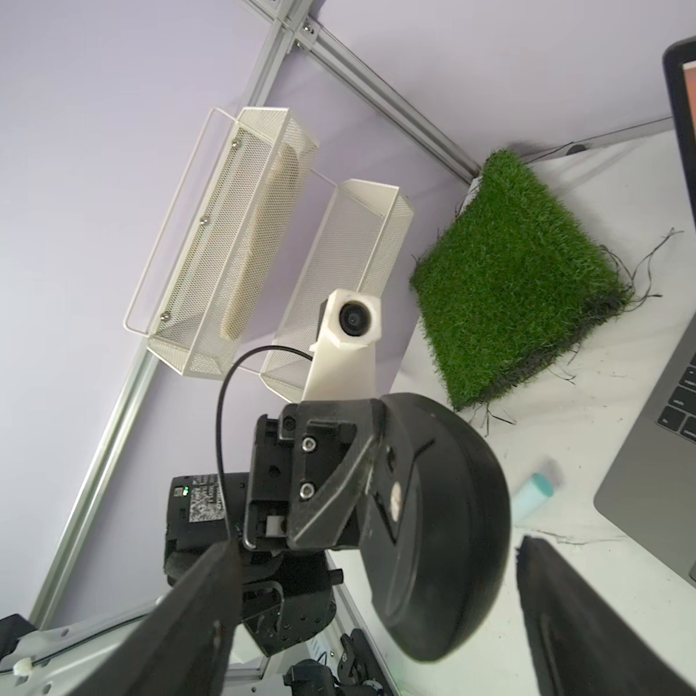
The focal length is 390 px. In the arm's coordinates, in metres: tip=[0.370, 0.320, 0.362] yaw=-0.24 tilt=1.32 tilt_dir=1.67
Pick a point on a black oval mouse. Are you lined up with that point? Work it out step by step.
Black oval mouse: pixel (438, 512)
Where the gripper would land, going straight down: (406, 568)
Error right in the picture ≈ 0.012 m
Error up in the picture ≈ 0.010 m
Picture right, in the arm's axes = (cos(yaw), sin(yaw)) = (cos(-0.24), sin(-0.24)) = (0.971, -0.238)
Picture up, in the arm's axes = (-sin(yaw), cos(yaw)) = (0.238, 0.971)
Move = error right × picture right + error up × picture up = 0.012 × (0.971, -0.238) + 0.010 × (0.238, 0.971) = (0.014, 0.007) m
Target = tip + move = (0.370, 0.320) + (0.014, 0.007) = (0.384, 0.327) m
Length of the move = √(0.014² + 0.007²) = 0.016 m
Lined up (within 0.02 m)? 0.016 < 0.02, so yes
